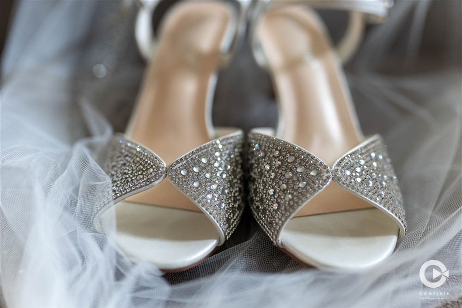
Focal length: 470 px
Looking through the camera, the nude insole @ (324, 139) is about 0.314 meters away.
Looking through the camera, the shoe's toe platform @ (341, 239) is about 0.247 meters away.
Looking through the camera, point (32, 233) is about 0.239 meters away.
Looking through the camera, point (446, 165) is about 0.289 meters away.
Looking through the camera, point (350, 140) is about 0.316 meters away.
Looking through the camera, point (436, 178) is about 0.286 meters away.
